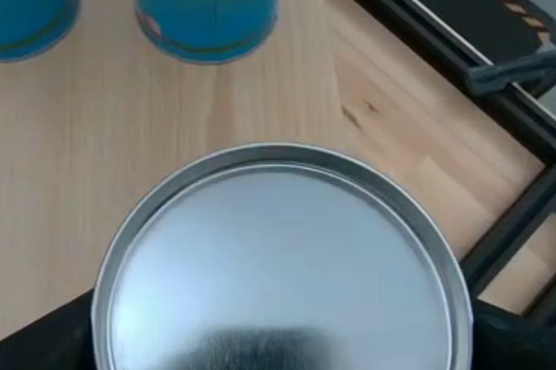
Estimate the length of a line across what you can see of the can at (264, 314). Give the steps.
Physical span ≈ 6.9 cm
Edge pixels: (91, 314), (472, 314)
Span in the image = 472 - 91 = 381 px
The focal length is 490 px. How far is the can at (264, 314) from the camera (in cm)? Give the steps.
Distance from the camera = focal length · physical span / span in the image = 490 · 6.9 / 381 = 8.9 cm
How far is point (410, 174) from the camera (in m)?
0.37
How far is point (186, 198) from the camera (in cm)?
10.0
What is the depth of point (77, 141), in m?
0.21
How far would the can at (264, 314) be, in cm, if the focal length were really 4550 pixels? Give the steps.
Distance from the camera = focal length · physical span / span in the image = 4550 · 6.9 / 381 = 82.4 cm
